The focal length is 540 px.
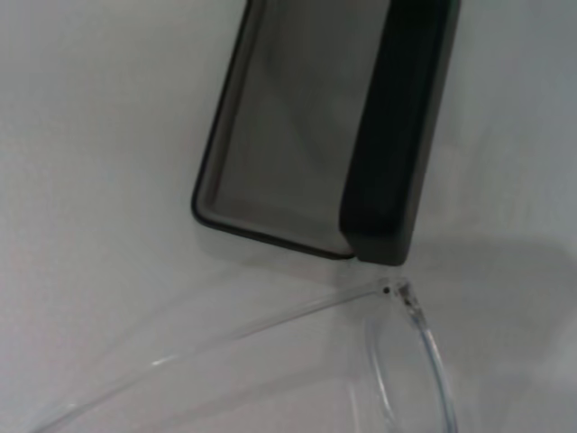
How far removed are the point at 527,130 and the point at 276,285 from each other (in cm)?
12.6

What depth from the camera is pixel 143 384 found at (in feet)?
0.67

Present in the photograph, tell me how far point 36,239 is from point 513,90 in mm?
201

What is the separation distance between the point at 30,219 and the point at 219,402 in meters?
0.10

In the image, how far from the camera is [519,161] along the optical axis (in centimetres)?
23.3

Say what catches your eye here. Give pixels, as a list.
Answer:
- case (288, 118)

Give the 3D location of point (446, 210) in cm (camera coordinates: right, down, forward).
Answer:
(6.2, -0.3, 22.4)

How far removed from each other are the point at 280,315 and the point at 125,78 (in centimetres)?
10.8

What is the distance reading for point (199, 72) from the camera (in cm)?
21.1

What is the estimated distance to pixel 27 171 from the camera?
0.20m

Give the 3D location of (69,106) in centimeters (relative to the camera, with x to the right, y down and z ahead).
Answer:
(-8.1, -4.0, 20.0)

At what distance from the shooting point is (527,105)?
0.24 meters

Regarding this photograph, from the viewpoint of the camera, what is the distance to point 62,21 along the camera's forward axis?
0.20 meters

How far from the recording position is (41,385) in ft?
0.65

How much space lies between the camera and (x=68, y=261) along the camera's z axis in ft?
0.66
